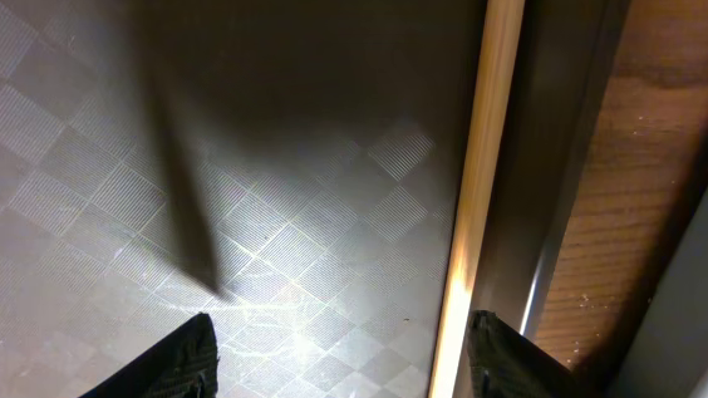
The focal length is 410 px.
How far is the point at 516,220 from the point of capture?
0.111 meters

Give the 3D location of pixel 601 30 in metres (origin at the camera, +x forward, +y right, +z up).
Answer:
(0.093, 0.055, 0.037)

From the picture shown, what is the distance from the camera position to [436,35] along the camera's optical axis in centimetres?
8.8

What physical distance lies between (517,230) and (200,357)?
85mm

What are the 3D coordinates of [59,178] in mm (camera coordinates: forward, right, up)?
(87, -66, 5)

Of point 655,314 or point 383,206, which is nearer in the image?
point 383,206

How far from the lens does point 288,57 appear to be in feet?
0.279

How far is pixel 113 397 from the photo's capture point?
5.8 centimetres

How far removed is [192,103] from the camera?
86 millimetres

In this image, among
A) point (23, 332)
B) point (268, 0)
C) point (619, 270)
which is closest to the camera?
point (268, 0)

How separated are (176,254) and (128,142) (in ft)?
0.098

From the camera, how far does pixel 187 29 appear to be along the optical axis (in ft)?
0.260

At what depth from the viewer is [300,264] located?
0.108 metres

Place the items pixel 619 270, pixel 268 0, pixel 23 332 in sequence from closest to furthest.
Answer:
1. pixel 268 0
2. pixel 23 332
3. pixel 619 270

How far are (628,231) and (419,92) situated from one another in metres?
0.079

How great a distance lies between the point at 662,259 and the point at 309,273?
0.108 metres

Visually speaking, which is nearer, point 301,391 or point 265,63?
point 265,63

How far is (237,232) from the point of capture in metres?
0.101

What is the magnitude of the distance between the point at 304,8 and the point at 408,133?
1.42 inches

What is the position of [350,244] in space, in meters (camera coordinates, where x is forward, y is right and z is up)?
(0.108, -0.001, -0.012)

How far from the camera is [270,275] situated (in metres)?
0.108

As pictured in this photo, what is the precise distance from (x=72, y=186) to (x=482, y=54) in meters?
0.097
